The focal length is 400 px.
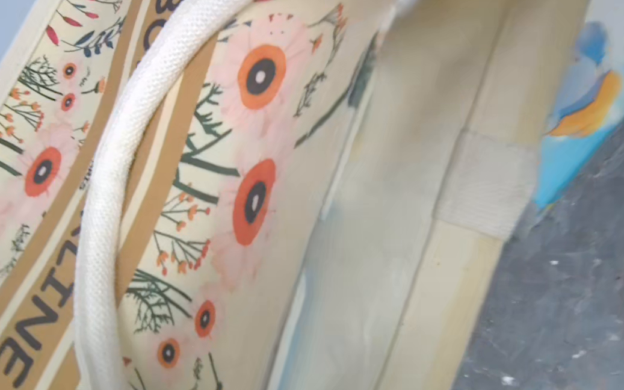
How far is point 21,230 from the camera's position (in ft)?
0.806

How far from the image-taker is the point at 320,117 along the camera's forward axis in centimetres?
13.9

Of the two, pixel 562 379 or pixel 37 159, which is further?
pixel 37 159

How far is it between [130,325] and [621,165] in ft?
0.922

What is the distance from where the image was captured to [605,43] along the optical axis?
0.210 metres

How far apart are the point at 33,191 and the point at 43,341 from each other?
0.330ft

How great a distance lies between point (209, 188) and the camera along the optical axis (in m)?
0.169

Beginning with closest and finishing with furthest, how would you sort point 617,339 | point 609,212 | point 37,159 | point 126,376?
1. point 126,376
2. point 617,339
3. point 609,212
4. point 37,159

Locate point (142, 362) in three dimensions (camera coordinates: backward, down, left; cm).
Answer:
(-15.9, 6.4, 6.8)

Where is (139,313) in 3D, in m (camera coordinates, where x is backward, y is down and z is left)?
(-0.167, 0.047, 0.072)

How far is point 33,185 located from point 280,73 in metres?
0.191

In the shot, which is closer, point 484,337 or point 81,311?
point 81,311

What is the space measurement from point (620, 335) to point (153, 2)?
30.7cm

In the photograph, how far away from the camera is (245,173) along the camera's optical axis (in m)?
0.160

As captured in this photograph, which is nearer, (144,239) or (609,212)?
(144,239)

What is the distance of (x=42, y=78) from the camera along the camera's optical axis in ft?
0.946

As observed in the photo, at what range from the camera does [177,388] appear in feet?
0.467

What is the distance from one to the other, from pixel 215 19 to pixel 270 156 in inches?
2.65

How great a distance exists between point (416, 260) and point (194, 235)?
0.100 metres

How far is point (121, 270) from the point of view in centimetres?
17.9

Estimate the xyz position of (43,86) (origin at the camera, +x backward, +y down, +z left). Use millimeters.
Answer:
(-287, -67, 182)

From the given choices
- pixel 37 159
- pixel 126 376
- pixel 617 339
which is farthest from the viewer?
pixel 37 159

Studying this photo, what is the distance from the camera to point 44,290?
8.22 inches
